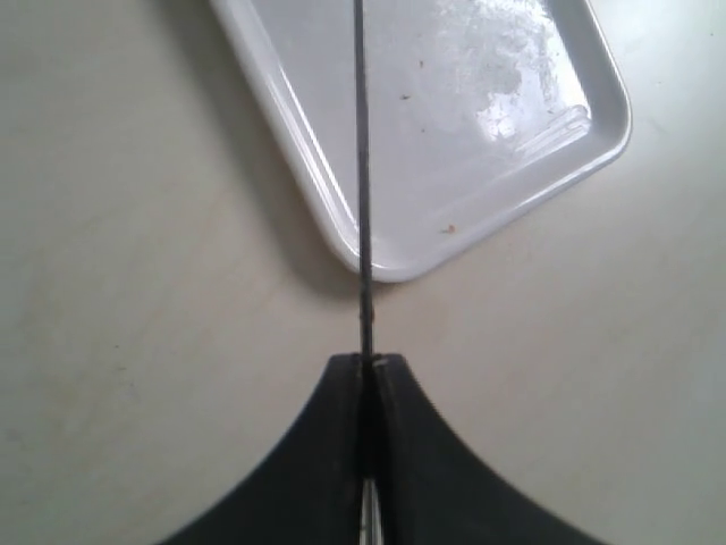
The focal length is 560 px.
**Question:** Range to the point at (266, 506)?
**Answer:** 6.5 cm

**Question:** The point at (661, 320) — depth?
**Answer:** 30.2 cm

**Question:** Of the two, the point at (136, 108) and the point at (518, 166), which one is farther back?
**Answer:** the point at (518, 166)

